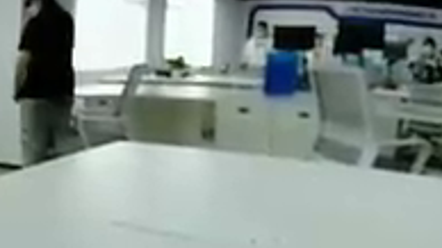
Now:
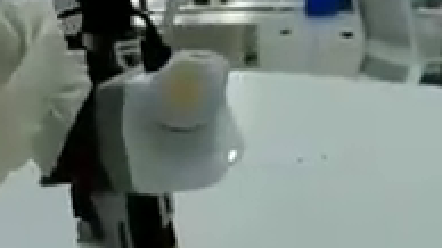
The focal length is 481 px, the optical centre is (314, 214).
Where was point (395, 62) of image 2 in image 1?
[349, 144]
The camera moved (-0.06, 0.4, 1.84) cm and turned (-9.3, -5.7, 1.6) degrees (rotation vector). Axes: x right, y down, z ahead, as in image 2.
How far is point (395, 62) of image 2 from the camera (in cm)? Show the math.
Match in image 1: (349, 144)
Lens distortion: too large to triangulate
Depth by eye ≈ 207.6 cm
